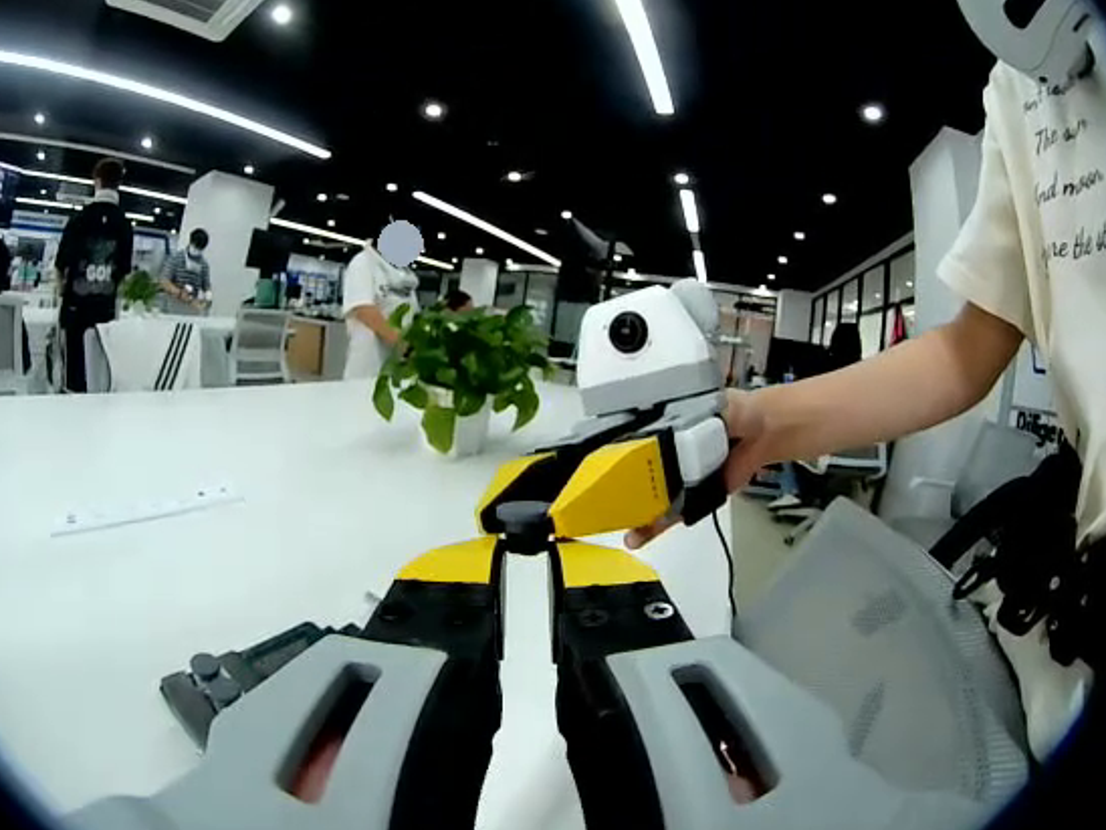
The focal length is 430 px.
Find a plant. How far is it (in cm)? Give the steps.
Pixel: (477, 356)
Edges: (378, 378), (531, 378)
Size in pixels = 531 - 378 = 153 px
Physical size ≈ 27.7 cm
Distance from the camera = focal length · physical size / size in pixels = 430 · 27.7 / 153 = 77.8 cm
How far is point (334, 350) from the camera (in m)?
4.642
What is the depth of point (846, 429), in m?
0.231
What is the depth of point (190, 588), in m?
0.253
